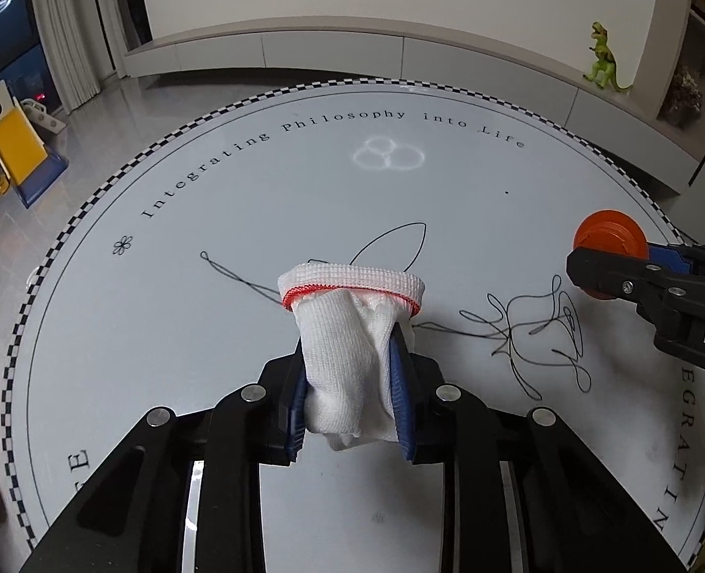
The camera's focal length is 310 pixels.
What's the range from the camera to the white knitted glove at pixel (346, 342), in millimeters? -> 102 millimeters.
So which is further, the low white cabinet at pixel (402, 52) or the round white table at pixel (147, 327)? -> The low white cabinet is the more distant one.
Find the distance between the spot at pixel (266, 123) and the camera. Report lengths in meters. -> It's 0.334 meters away.
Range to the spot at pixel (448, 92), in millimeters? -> It's roughly 387 millimeters from the lens.
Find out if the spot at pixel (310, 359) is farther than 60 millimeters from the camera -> yes
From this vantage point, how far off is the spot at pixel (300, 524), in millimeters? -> 128 millimeters from the camera.
